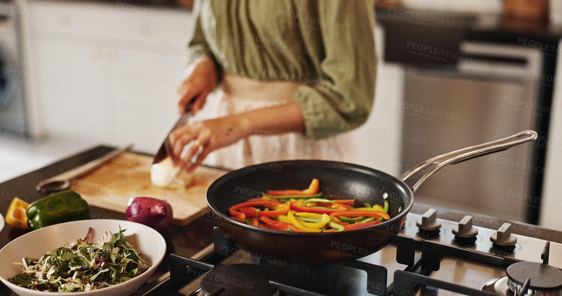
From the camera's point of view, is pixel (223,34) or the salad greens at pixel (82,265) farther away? pixel (223,34)
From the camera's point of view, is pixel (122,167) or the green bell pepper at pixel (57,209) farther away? pixel (122,167)
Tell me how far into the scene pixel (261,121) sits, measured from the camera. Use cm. roughly 138.2 cm
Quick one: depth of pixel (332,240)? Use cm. roughly 87.8 cm
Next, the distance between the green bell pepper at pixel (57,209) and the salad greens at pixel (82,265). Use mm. roughly 178 mm
